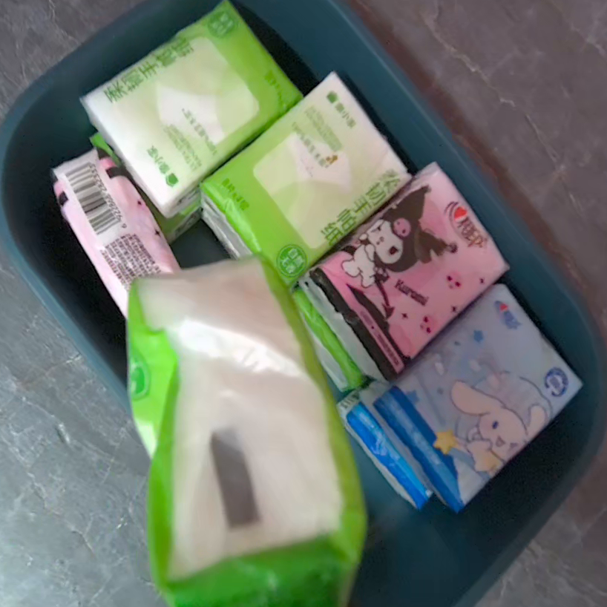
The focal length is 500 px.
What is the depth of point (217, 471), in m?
0.06
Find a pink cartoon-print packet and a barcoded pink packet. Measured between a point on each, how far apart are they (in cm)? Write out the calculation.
Pink cartoon-print packet: pixel (413, 265), depth ≈ 20.5 cm
Barcoded pink packet: pixel (102, 203), depth ≈ 19.3 cm
Gap across the image ≈ 12.6 cm
Depth gap = 20.5 - 19.3 = 1.2 cm
Total distance = √(gap across the image² + depth gap²) = √(12.6² + 1.2²) = 12.7 cm
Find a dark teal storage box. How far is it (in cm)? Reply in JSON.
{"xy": [438, 556], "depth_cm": 20.8}
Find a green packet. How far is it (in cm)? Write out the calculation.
Pixel: (255, 487)
Opposite edges: (148, 498), (356, 473)
Span in pixels = √((356 - 148)² + (498 - 473)²) = 209 px
Physical span ≈ 2.6 cm
Distance = focal length × physical span / span in pixels = 500 × 2.6 / 209 = 6.2 cm
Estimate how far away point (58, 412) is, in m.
0.23
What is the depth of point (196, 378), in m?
0.07
